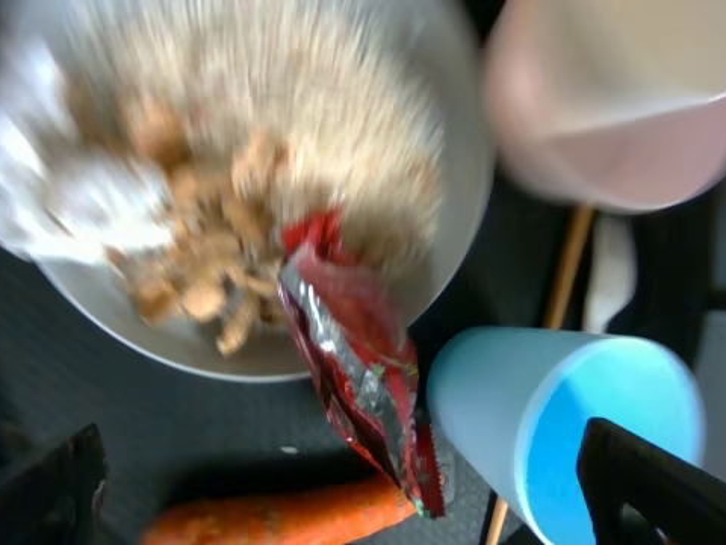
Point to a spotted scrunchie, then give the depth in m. I can't see the spotted scrunchie here.
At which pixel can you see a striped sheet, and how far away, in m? There isn't a striped sheet in this view.
